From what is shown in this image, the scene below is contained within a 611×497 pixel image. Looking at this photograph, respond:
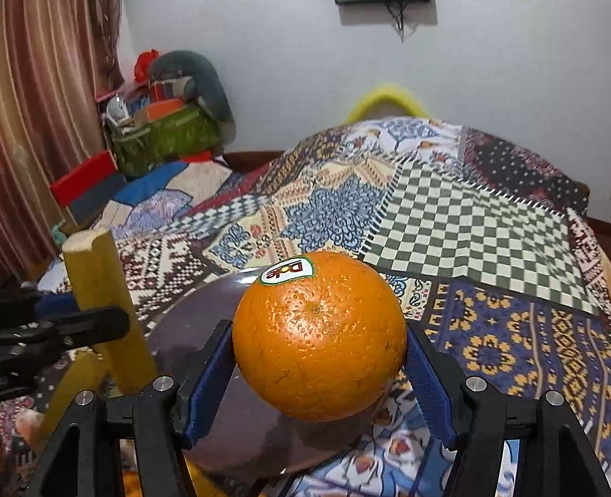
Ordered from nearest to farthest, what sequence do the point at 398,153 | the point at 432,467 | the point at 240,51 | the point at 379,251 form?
the point at 432,467, the point at 379,251, the point at 398,153, the point at 240,51

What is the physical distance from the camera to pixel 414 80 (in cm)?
102.9

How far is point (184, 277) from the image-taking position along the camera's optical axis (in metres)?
0.297

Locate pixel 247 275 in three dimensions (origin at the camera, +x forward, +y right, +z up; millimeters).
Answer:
(271, -55, -25)

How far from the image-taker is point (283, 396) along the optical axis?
0.274ft

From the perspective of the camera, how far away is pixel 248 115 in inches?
58.84

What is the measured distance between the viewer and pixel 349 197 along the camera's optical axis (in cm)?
34.9

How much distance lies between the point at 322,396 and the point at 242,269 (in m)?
0.242

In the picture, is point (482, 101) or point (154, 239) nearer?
point (154, 239)

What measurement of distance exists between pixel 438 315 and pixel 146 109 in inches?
61.41

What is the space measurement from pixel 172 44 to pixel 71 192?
118.9 centimetres

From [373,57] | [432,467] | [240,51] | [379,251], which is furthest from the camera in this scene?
[240,51]

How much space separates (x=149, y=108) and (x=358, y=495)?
1606mm

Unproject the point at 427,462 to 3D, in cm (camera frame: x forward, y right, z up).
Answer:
(12.0, 6.7, -12.0)

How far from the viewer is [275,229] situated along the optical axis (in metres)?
0.360

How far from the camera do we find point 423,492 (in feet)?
0.350

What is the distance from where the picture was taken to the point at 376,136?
0.430m

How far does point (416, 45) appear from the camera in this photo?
92.1cm

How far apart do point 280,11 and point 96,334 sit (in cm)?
147.9

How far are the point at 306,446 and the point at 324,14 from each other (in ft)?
4.681

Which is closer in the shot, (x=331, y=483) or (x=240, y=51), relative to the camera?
(x=331, y=483)

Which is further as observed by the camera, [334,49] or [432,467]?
[334,49]

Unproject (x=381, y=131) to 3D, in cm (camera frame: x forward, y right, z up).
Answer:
(44.2, 12.4, 19.5)
